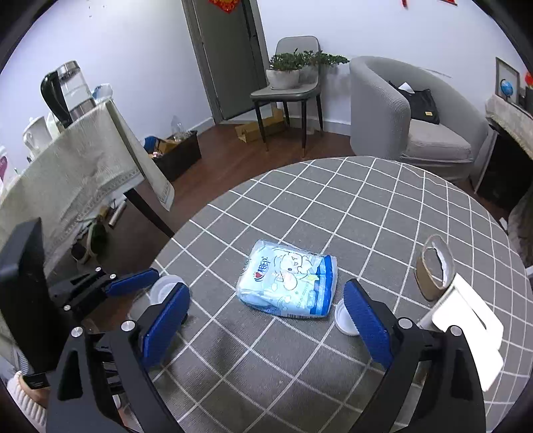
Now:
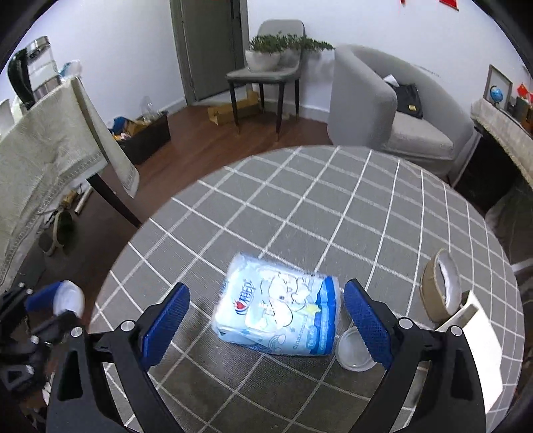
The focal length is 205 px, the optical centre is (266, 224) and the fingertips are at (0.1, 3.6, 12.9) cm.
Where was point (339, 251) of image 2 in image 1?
[341, 239]
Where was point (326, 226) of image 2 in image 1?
[332, 221]
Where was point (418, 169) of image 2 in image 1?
[421, 170]
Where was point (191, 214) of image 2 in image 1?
[224, 216]
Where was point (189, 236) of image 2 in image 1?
[222, 232]
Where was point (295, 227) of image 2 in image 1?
[306, 223]
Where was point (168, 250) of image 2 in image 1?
[205, 242]
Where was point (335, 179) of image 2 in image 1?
[342, 184]
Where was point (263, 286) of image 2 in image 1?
[276, 260]
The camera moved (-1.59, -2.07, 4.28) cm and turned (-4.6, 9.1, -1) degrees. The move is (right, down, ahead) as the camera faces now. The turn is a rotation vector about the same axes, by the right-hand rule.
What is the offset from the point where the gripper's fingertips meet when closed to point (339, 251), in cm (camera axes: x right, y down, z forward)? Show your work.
In image 1: (341, 239)
Lens distortion: small
With the camera's turn undone = (341, 239) rotated by (4.6, -9.1, 1) degrees = (306, 223)
Disparity in x = 306 - 339 = -33 px
Pixels from centre = 306 - 266 = 40 px
Depth = (focal length * move right - pixels from centre * move ahead) / disparity = (205 * (-1.59) - 40 * 4.28) / (-33) = (-325.95 - 171.2) / (-33) = -497.15 / (-33) = 15.1 cm
Right of the camera: about 5.7 cm
Down from the camera: about 2.1 cm
From the fingertips = (right, down, depth) - fingertips = (5.7, 2.1, 15.1) - (0.1, 3.6, 12.9) = (5.6, -1.5, 2.2) cm
If I closed now, would that point be between the fingertips? no
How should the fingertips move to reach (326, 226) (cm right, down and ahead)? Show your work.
In image 1: (332, 221)
Lens distortion: small
With the camera's turn undone = (332, 221) rotated by (4.6, -9.1, 1) degrees = (298, 206)
Disparity in x = 298 - 326 = -28 px
Pixels from centre = 298 - 266 = 32 px
Depth = (focal length * move right - pixels from centre * move ahead) / disparity = (205 * (-1.59) - 32 * 4.28) / (-28) = (-325.95 - 136.96) / (-28) = -462.91 / (-28) = 16.5 cm
Right of the camera: about 5.1 cm
Down from the camera: about 0.1 cm
From the fingertips = (right, down, depth) - fingertips = (5.1, 0.1, 16.5) - (0.1, 3.6, 12.9) = (5.0, -3.5, 3.6) cm
If I closed now, would that point be between the fingertips? no
